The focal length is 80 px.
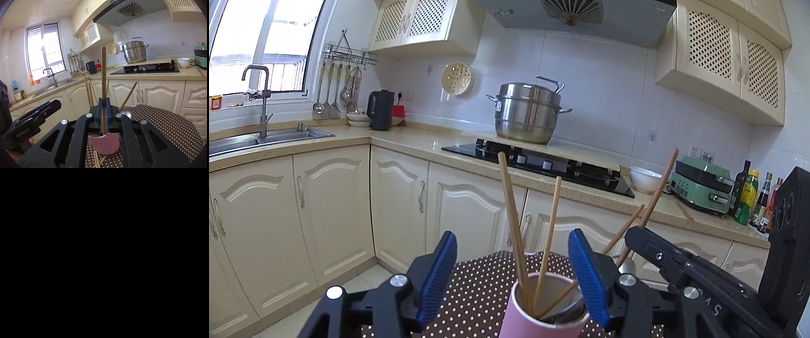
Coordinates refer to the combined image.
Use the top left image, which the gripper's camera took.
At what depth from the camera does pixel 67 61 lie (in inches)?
64.32

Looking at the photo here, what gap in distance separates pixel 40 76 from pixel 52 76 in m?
0.332

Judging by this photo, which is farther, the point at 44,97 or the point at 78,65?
the point at 78,65

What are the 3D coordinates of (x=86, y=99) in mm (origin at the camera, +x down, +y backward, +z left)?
(315, -1260, 287)

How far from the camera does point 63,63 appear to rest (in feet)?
5.345

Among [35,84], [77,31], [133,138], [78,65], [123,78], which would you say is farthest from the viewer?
[78,65]

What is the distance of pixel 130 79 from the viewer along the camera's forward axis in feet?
2.276

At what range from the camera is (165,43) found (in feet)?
2.479

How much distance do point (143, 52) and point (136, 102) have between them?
0.552 metres

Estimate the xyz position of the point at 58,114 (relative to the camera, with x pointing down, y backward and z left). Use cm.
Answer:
(48.9, -94.6, 65.2)

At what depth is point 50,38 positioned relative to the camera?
138.9 centimetres

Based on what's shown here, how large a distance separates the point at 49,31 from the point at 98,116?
86.12 inches

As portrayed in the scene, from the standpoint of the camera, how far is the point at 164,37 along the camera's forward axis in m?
0.733

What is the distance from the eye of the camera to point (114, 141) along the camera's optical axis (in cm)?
16.1

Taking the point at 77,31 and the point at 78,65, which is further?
the point at 78,65

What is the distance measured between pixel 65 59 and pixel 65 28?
0.831 metres

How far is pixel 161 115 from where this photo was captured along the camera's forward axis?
0.801 ft
